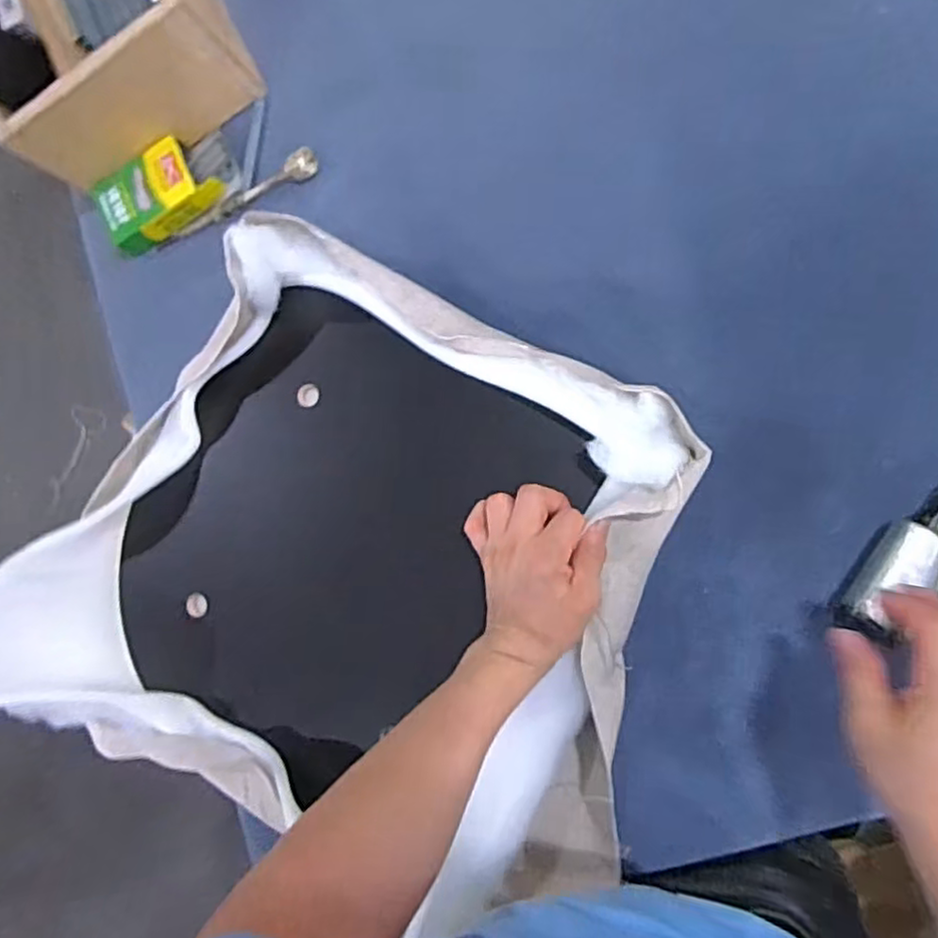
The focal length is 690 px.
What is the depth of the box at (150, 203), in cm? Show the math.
Opposite edges: (118, 250), (220, 177)
Real size ≈ 13.2 cm
Size in pixels = sqrt((220 - 118)^2 + (250 - 177)^2) = 125 px
Distance = focal length * real size / size in pixels = 690 * 13.2 / 125 = 72.9 cm
